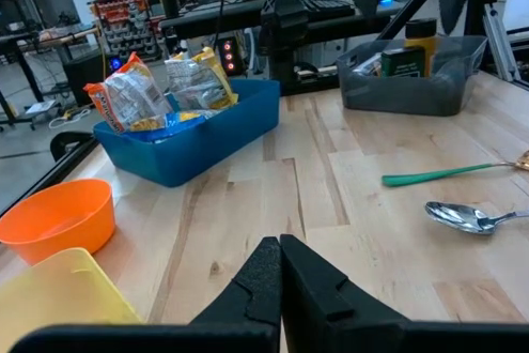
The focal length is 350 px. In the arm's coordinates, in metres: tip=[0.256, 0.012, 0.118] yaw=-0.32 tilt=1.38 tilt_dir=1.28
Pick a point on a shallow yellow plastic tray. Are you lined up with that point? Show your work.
Shallow yellow plastic tray: at (64, 293)
Spot straight below the gripper: below the picture
Gap right in the picture: about -0.168 m
Gap up in the picture: about 0.099 m
Picture right, in the arm's axes = (cos(yaw), sin(yaw)) = (cos(-0.32), sin(-0.32)) = (0.949, -0.315)
Picture up, in the arm's axes = (-sin(yaw), cos(yaw)) = (0.315, 0.949)
Move = gap right * picture right + gap up * picture up = -0.168 * (0.949, -0.315) + 0.099 * (0.315, 0.949) = (-0.128, 0.147) m
Target = tip + move = (0.256, 0.012) + (-0.128, 0.147) = (0.128, 0.159) m
Distance to move = sqrt((-0.128)^2 + 0.147^2) = 0.195 m
Lined up (within 0.02 m)? 0.195 >= 0.02, so no
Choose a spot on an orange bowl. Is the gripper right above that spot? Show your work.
Orange bowl: at (62, 218)
Spot straight below the gripper: below the picture
Gap right in the picture: about -0.255 m
Gap up in the picture: about 0.252 m
Picture right, in the arm's axes = (cos(yaw), sin(yaw)) = (cos(-0.32), sin(-0.32)) = (0.949, -0.315)
Picture up, in the arm's axes = (-sin(yaw), cos(yaw)) = (0.315, 0.949)
Move = gap right * picture right + gap up * picture up = -0.255 * (0.949, -0.315) + 0.252 * (0.315, 0.949) = (-0.163, 0.319) m
Target = tip + move = (0.256, 0.012) + (-0.163, 0.319) = (0.093, 0.331) m
Distance to move = sqrt((-0.163)^2 + 0.319^2) = 0.358 m
Lined up (within 0.02 m)? 0.358 >= 0.02, so no
